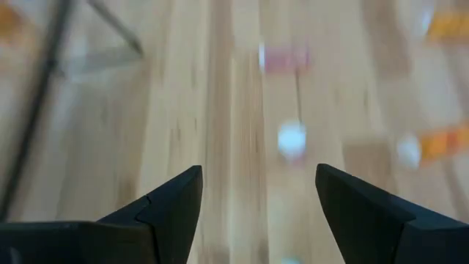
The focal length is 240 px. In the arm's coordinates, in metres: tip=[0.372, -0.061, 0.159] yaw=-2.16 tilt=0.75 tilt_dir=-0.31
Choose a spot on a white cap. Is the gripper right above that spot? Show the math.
White cap: pixel (292, 132)
Going straight down, the gripper lands at: (284, 205)
Error right in the picture ≈ 0.015 m
Error up in the picture ≈ 0.062 m
Picture right, in the arm's axes = (cos(yaw), sin(yaw)) = (cos(-2.16), sin(-2.16)) = (-0.556, -0.831)
Picture up, in the arm's axes = (-sin(yaw), cos(yaw)) = (0.831, -0.556)
Move = error right × picture right + error up × picture up = 0.015 × (-0.556, -0.831) + 0.062 × (0.831, -0.556) = (0.043, -0.047) m
Target = tip + move = (0.372, -0.061) + (0.043, -0.047) = (0.415, -0.108) m
Length of the move = √(0.043² + (-0.047)²) = 0.064 m
Lined up (within 0.02 m)? 0.064 ≥ 0.02, so no
